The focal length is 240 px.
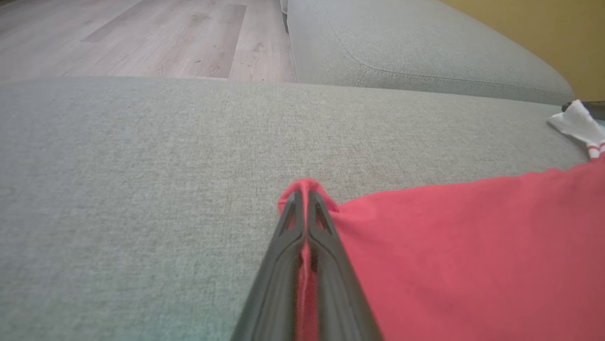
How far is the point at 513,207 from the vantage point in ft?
0.434

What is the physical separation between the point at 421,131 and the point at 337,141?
0.242 ft

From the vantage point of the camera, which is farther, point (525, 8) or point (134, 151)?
point (525, 8)

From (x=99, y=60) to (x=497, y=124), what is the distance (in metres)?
1.333

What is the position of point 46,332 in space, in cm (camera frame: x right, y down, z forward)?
(-8.9, 5.6, 7.4)

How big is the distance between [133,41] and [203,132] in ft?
4.476

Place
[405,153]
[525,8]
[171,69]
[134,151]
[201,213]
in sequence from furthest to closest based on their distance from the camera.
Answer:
[171,69] > [525,8] > [405,153] > [134,151] > [201,213]

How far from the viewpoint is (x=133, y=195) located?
117 mm

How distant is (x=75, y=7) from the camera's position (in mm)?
1402

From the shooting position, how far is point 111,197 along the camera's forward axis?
11.5 cm

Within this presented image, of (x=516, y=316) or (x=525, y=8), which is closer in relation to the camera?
(x=516, y=316)

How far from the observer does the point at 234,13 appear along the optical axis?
5.278 feet

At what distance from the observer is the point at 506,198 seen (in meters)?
0.137

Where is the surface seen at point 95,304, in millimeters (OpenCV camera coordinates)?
(-76, 49, 82)

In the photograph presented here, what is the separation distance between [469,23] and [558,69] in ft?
0.808

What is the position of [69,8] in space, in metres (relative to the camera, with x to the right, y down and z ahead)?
(-1.403, -0.978, 1.376)

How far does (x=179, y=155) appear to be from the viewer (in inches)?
5.52

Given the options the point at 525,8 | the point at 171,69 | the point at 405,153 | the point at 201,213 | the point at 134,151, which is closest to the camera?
the point at 201,213

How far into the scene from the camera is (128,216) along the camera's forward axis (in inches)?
4.27

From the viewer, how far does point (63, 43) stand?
1046 millimetres

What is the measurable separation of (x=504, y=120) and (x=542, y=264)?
171mm

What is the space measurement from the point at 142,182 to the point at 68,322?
66 mm

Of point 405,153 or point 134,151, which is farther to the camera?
point 405,153
